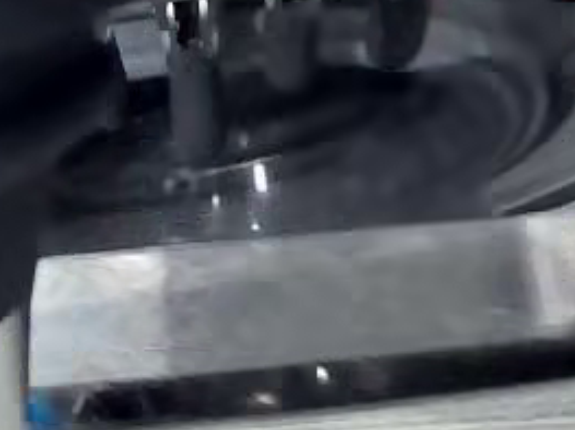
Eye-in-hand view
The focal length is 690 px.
> In this image, which is closer: the point at 123,365 or the point at 230,62?
point at 123,365
> If I'm looking through this camera, how far away is the point at 477,228 in m? No need to be exact.
0.15
> Can you tell how far the point at 423,380 is from the camera in m? No need to be exact.
0.14
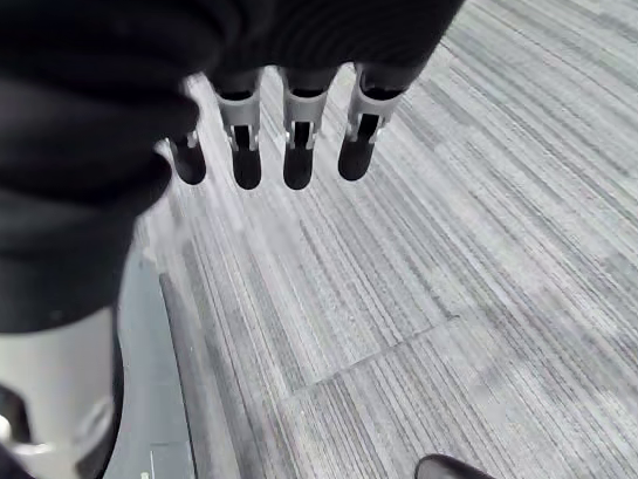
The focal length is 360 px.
> In this image, which is closer: the point at 615,66 or the point at 49,172?
point at 49,172
> If I'm looking through this camera, how far away is the point at 370,121 in m? No need to be exact.
0.15
> Can you tell how far the point at 520,288 is from the camera in m? No need to be exact.
0.52
